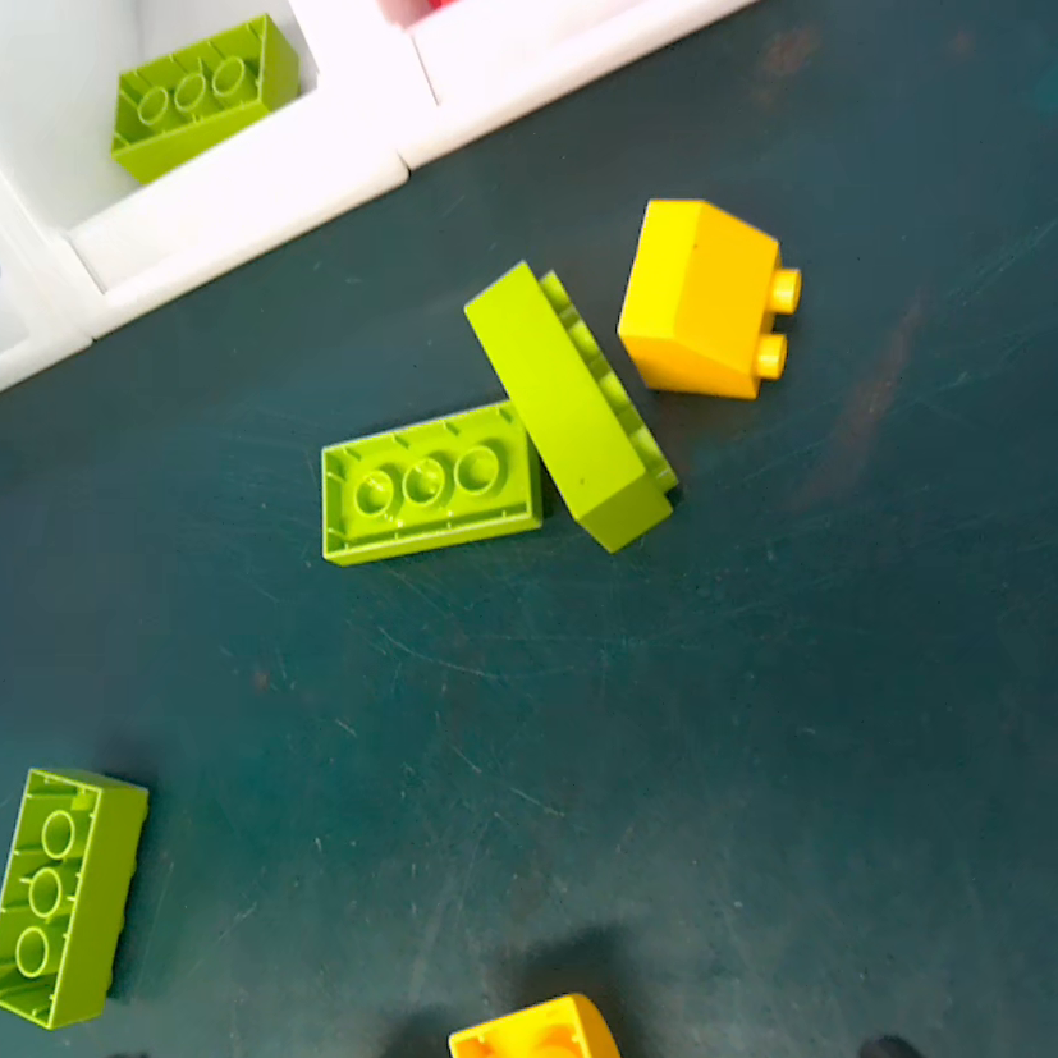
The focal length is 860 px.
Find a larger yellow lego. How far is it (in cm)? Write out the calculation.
Pixel: (708, 289)
Edges: (628, 285), (780, 317)
Size in the image = sqrt((780 - 628)^2 + (317 - 285)^2) = 155 px
True size ≈ 3.8 cm
Distance from the camera = focal length * true size / size in the image = 860 * 3.8 / 155 = 21.1 cm
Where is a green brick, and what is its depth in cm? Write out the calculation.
Pixel: (76, 838)
Edges: (3, 886), (121, 913)
Size in the image = sqrt((121 - 3)^2 + (913 - 886)^2) = 121 px
True size ≈ 3.8 cm
Distance from the camera = focal length * true size / size in the image = 860 * 3.8 / 121 = 27.0 cm
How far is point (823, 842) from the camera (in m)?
0.195
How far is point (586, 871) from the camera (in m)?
0.215
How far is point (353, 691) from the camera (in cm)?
25.2
